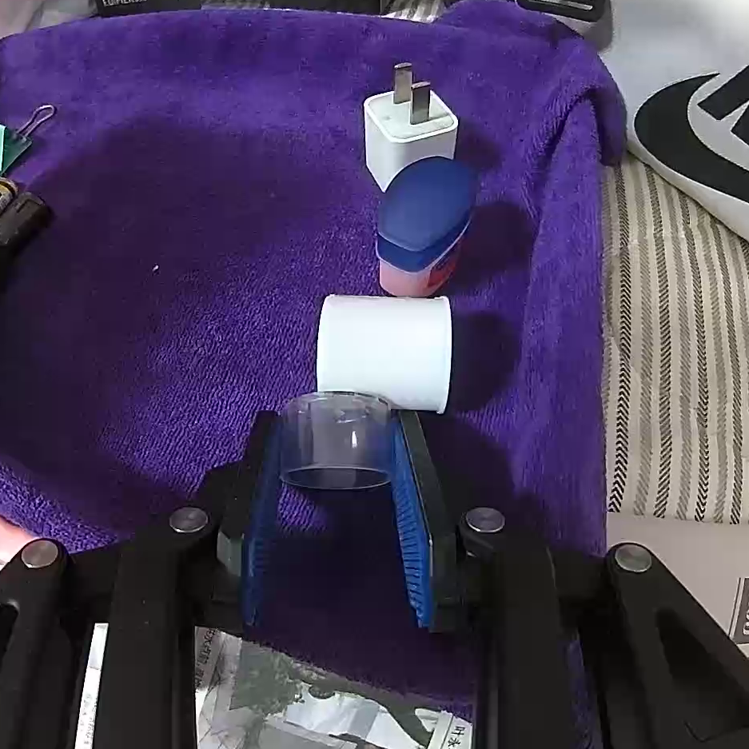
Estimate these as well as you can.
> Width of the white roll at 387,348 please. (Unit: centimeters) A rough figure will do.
My estimate is 3 cm.
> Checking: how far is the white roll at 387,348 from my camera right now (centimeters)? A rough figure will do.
I'd say 11 cm.
